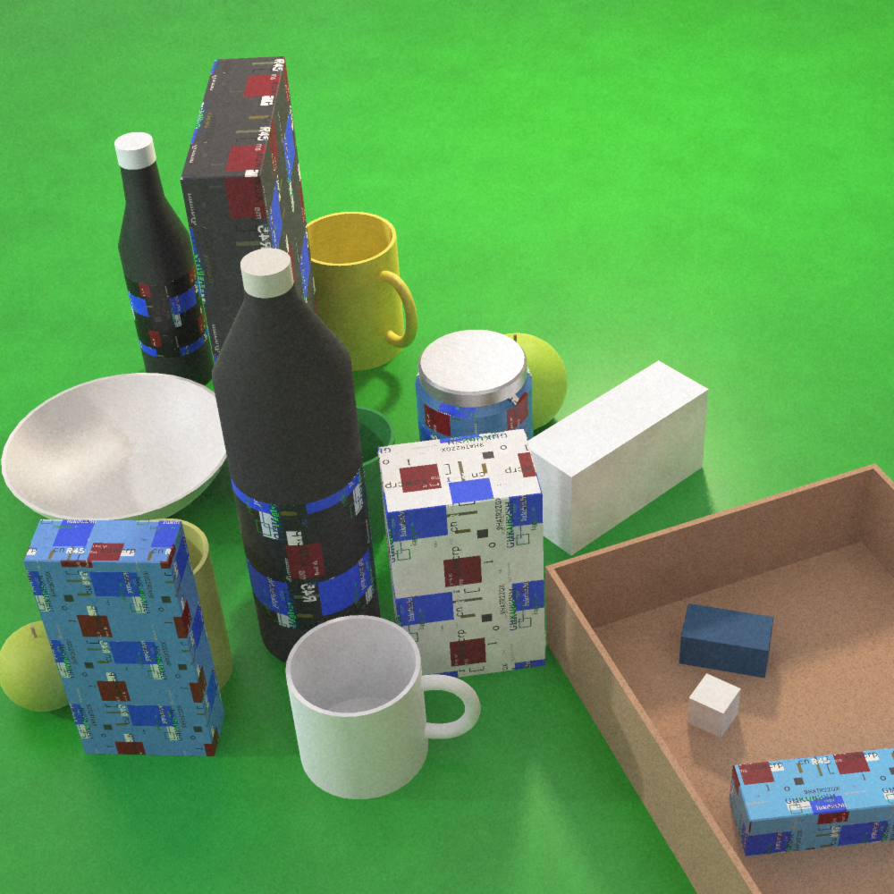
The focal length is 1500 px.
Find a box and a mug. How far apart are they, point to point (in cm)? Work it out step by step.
Box: pixel (467, 551), depth ≈ 97.2 cm
Mug: pixel (361, 286), depth ≈ 127.5 cm
Gap across the image ≈ 22.1 cm
Depth gap = 127.5 - 97.2 = 30.3 cm
Total distance = √(gap across the image² + depth gap²) = √(22.1² + 30.3²) = 37.5 cm
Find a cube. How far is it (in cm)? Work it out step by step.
Position in the image: (713, 705)
Opposite edges: (702, 728), (724, 681)
Span in pixels = √((724 - 702)² + (728 - 681)²) = 52 px
Actual span ≈ 3.4 cm
Distance = focal length × actual span / span in pixels = 1500 × 3.4 / 52 = 98.1 cm
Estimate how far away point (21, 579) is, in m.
1.15
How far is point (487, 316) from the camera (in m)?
1.38
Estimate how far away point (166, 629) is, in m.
0.93
